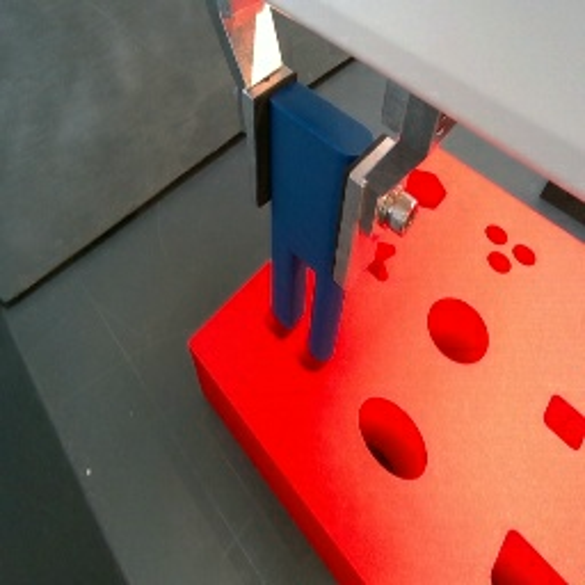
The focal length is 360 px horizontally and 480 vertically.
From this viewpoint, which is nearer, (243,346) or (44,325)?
(243,346)

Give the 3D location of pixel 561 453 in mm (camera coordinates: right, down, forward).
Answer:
(140, 60, 180)

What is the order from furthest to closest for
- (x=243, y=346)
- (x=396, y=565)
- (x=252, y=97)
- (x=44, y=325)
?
1. (x=44, y=325)
2. (x=243, y=346)
3. (x=396, y=565)
4. (x=252, y=97)

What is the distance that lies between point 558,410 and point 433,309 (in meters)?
0.077

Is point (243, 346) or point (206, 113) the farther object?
point (206, 113)

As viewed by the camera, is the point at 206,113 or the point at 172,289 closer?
the point at 172,289

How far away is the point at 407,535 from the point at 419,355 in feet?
0.243

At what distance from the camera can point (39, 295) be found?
0.282 m

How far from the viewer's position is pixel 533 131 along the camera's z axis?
6.2cm

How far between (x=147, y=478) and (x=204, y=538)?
46 millimetres

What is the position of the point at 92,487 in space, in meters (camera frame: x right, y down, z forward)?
(-0.118, 0.088, 0.216)

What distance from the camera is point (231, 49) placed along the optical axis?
12.0cm

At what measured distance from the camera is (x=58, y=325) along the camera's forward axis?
0.270 meters

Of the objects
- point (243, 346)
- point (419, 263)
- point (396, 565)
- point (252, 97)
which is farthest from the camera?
point (419, 263)

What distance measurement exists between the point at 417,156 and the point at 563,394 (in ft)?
0.541

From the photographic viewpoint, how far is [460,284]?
0.751 ft

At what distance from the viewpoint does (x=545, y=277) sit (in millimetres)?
233

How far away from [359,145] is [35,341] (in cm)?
26.4

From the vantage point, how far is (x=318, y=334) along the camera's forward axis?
0.174 metres

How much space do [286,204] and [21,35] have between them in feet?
0.877

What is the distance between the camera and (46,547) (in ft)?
0.585

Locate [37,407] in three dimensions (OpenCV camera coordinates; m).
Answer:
(-0.164, 0.056, 0.234)

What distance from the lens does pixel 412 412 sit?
0.189m
